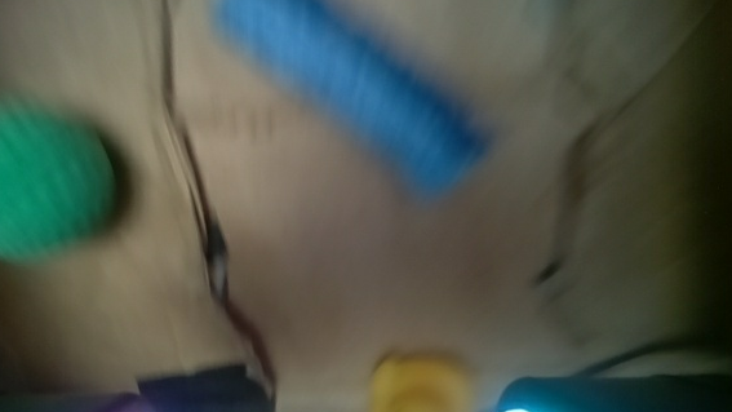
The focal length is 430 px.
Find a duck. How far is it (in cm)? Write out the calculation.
Location: (421, 408)
Endpoints: (368, 408), (470, 408)
Size in the image = 470 − 368 = 102 px
Actual size ≈ 3.6 cm
Depth = focal length × actual size ÷ size in the image = 430 × 3.6 ÷ 102 = 15.2 cm
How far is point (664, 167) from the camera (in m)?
0.11
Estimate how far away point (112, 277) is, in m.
0.14
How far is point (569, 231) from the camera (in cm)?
12.3
